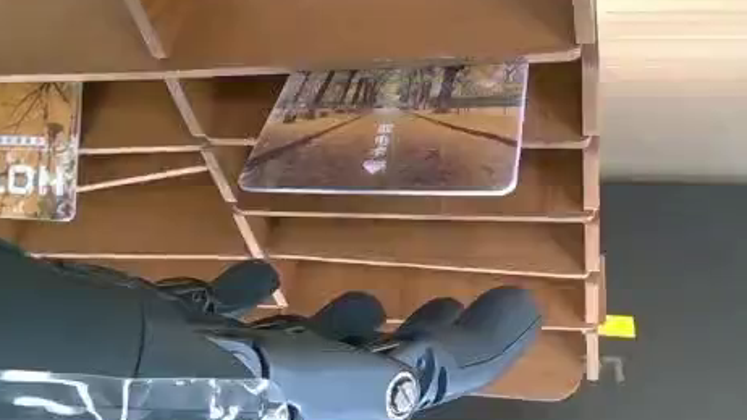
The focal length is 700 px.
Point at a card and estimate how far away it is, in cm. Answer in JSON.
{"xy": [401, 130], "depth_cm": 13.9}
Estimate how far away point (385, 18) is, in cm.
15.9
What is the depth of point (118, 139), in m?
0.196
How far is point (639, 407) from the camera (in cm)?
30.0
